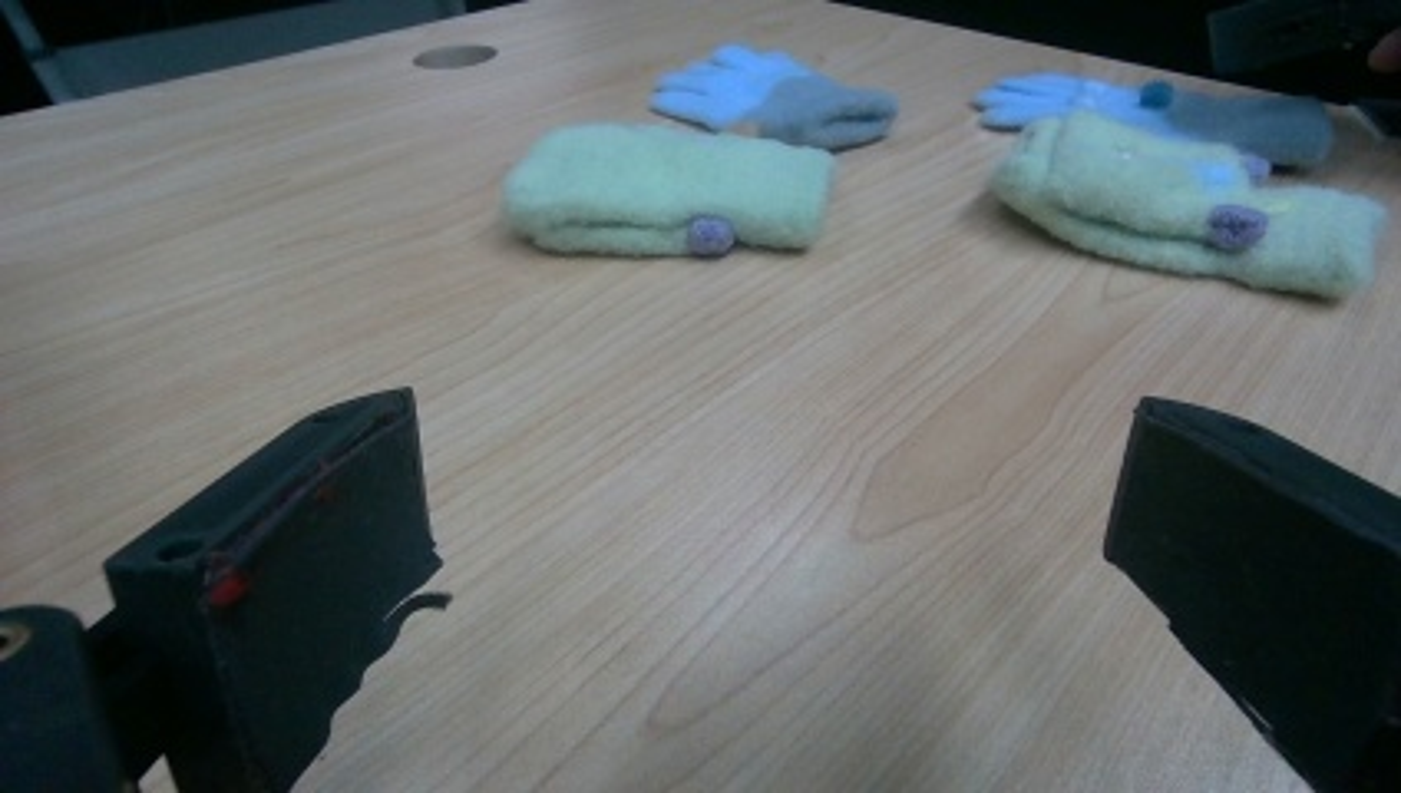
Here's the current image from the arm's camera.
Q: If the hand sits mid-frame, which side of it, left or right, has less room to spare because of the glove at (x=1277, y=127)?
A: Right.
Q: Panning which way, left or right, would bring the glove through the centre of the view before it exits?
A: Right.
